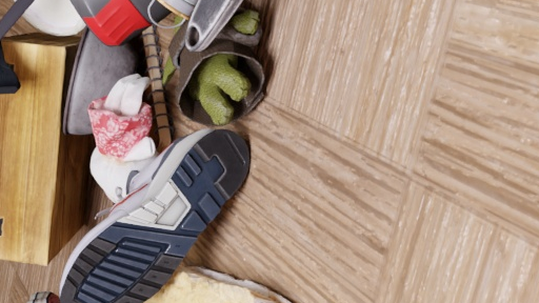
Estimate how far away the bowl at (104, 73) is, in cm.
115.5
